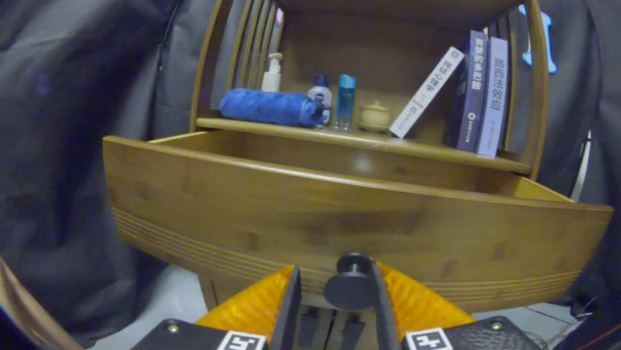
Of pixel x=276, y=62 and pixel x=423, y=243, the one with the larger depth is pixel x=276, y=62.
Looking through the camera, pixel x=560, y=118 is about 21 inches away.
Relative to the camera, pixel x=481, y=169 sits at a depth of 15 inches.
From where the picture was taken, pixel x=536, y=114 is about 11 inches away.
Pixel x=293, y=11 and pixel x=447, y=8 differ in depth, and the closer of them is pixel x=447, y=8.
